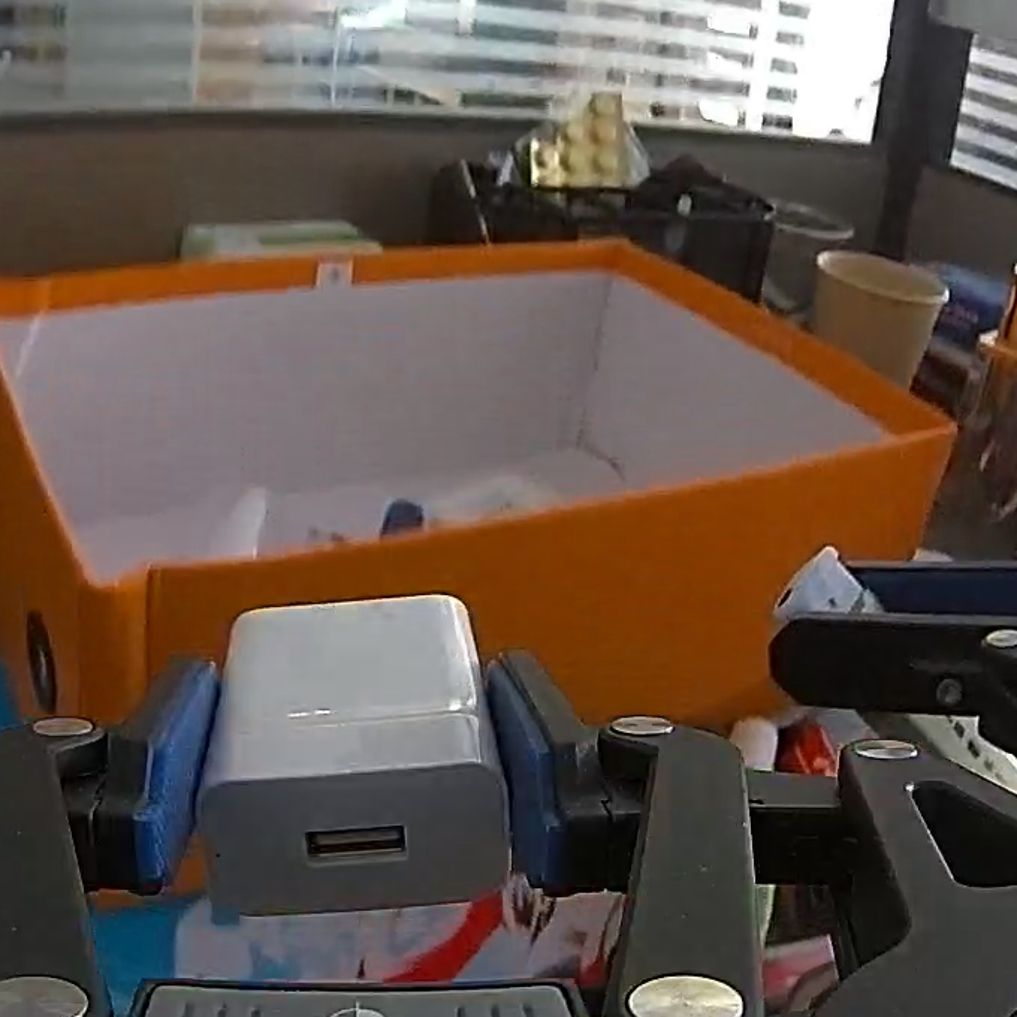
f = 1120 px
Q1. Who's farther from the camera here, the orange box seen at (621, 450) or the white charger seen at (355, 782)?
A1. the orange box

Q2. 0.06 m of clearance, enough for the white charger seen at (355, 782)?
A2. yep

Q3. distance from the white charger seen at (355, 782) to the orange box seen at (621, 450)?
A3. ~410 mm

